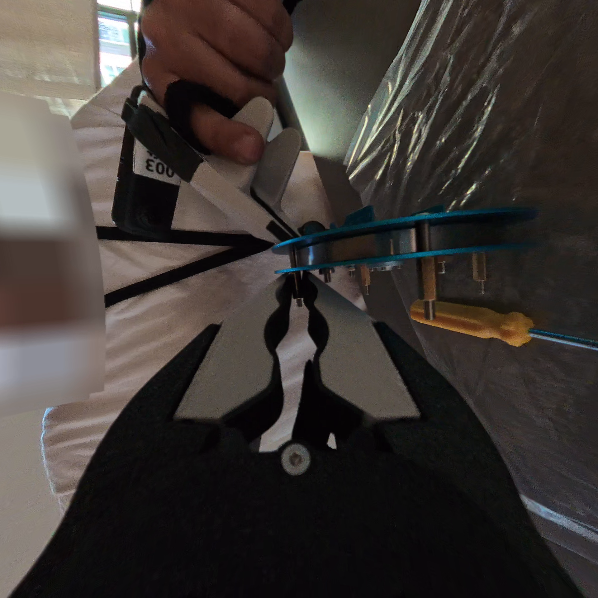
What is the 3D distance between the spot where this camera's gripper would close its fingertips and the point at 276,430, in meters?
0.263

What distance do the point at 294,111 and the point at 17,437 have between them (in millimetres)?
2365

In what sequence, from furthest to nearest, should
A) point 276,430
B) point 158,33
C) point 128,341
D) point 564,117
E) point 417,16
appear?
point 276,430, point 128,341, point 417,16, point 158,33, point 564,117

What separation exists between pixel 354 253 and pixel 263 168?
113 mm

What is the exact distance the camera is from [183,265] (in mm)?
290

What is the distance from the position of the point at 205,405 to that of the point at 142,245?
28.3cm

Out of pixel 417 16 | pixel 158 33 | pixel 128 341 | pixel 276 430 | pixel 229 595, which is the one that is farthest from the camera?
pixel 276 430

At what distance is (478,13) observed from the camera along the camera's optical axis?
0.131m

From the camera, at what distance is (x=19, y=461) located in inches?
58.93

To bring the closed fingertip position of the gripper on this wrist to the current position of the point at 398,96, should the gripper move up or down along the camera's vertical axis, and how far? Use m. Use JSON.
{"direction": "up", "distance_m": 0.134}

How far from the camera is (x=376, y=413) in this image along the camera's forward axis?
0.211 feet

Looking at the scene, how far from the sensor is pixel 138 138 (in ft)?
0.473

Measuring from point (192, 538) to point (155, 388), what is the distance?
40mm

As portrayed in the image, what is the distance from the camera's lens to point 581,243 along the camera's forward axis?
0.107 meters

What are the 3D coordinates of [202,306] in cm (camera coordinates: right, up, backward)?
(-10.9, -0.9, -28.5)

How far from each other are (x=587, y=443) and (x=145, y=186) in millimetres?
318

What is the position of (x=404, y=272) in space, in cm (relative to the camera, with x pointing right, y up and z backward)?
(8.6, 2.2, -20.5)

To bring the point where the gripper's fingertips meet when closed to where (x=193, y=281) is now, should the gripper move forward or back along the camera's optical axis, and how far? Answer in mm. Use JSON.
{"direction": "forward", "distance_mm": 136}

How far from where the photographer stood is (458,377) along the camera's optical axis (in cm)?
17.2

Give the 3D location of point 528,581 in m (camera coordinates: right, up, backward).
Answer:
(0.034, -0.042, -0.038)

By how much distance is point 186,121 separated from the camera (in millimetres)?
135

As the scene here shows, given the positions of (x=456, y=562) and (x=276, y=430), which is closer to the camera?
(x=456, y=562)

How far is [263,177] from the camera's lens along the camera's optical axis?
0.170 m

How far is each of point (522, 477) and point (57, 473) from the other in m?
0.406

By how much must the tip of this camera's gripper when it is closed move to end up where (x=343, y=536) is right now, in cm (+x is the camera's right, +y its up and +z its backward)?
(0.8, -5.5, 11.1)

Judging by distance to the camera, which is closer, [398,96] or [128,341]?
[398,96]

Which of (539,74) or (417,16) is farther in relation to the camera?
(417,16)
